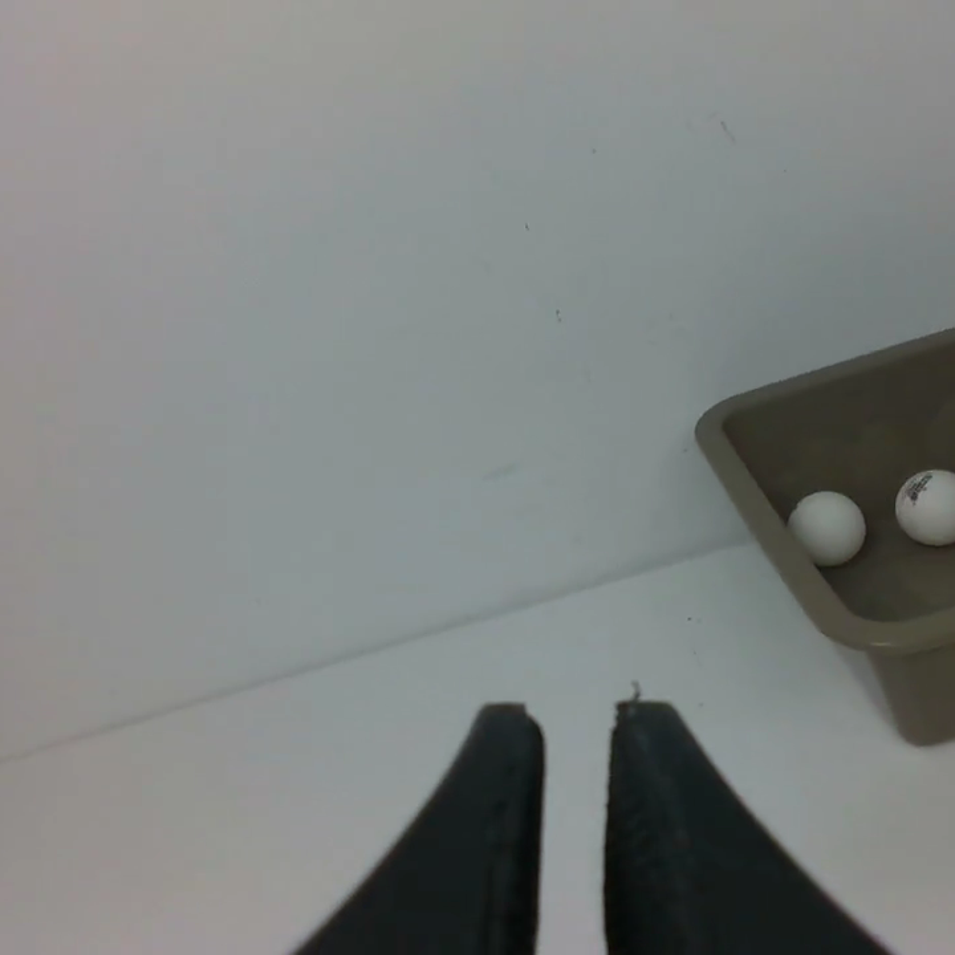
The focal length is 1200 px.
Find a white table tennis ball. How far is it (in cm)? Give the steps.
Location: (937, 499)
Endpoints: (936, 470), (936, 545)
Size in pixels = 545 - 470 = 75 px
Actual size ≈ 3.9 cm
Depth = focal length × actual size / size in pixels = 1200 × 3.9 / 75 = 62.4 cm
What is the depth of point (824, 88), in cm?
56.9
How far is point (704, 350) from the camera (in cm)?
62.6
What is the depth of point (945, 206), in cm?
61.0
